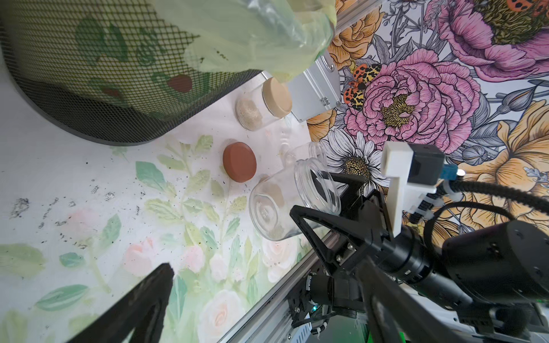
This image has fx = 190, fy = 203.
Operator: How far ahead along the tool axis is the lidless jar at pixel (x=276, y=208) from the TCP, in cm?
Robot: 14.3 cm
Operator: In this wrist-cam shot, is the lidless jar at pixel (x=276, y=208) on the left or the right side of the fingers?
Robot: right
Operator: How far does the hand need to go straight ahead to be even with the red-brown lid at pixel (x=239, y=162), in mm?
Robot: 304 mm
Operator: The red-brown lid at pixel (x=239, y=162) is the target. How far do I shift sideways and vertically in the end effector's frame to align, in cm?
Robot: left 6.2 cm, then down 8.9 cm
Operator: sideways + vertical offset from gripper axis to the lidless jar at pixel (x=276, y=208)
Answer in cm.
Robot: right 1.1 cm, then down 7.4 cm
